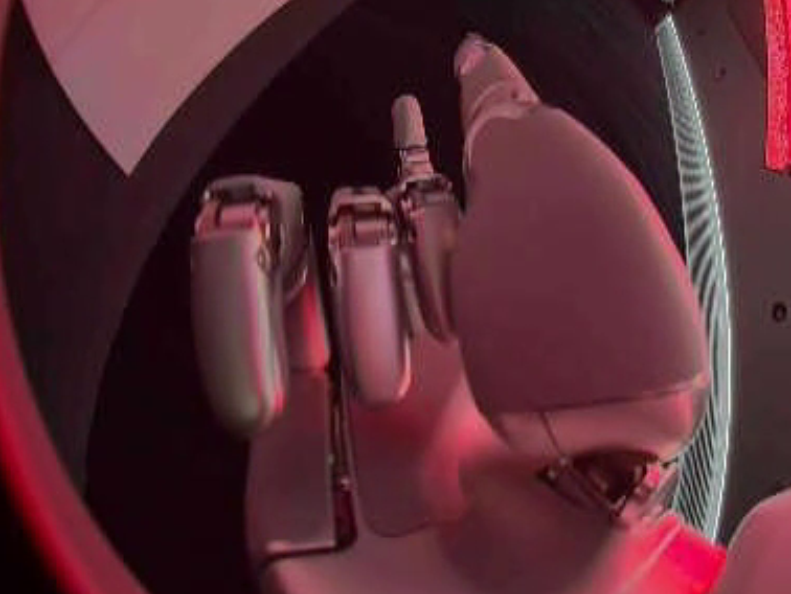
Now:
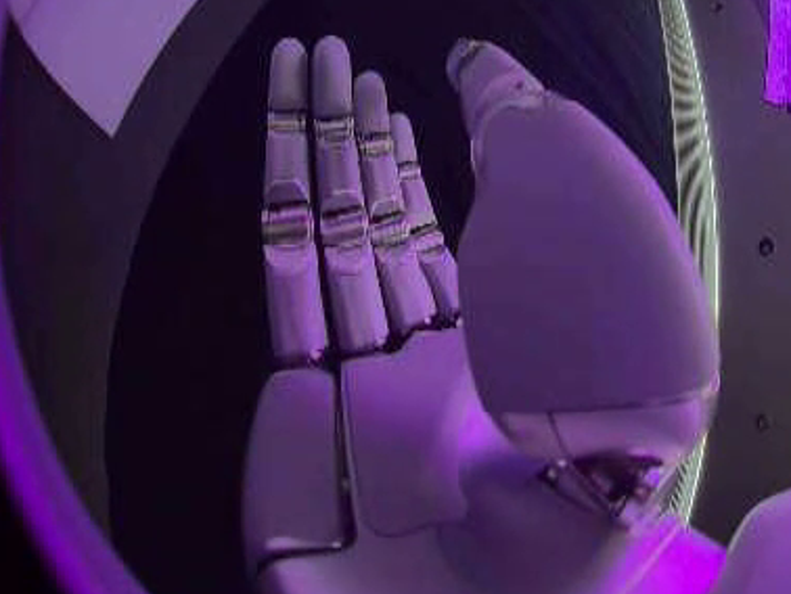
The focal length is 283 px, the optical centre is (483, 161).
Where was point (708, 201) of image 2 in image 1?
[718, 271]
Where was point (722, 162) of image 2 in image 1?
[732, 230]
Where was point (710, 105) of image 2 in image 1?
[717, 173]
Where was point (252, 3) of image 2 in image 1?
[268, 71]
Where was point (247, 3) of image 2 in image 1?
[264, 70]
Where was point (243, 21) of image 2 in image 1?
[259, 87]
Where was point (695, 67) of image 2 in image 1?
[702, 137]
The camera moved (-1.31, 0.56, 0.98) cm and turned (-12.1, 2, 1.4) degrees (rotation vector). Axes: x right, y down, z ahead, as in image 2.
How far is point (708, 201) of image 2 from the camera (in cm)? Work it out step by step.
Same point in image 1: (718, 271)
Lens distortion: too large to triangulate
Depth ≈ 118.9 cm
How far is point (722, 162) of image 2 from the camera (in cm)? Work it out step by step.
Same point in image 1: (732, 230)
Lens distortion: too large to triangulate
Depth ≈ 119.8 cm
